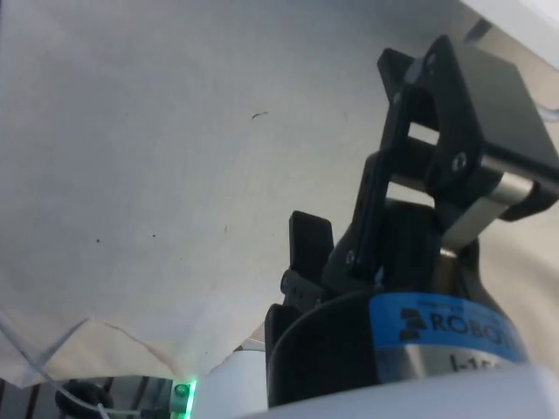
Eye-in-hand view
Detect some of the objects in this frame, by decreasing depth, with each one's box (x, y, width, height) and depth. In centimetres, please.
black round object: [55, 381, 59, 38]; 65.8 cm
white plastic object: [190, 351, 77, 68]; 57.3 cm

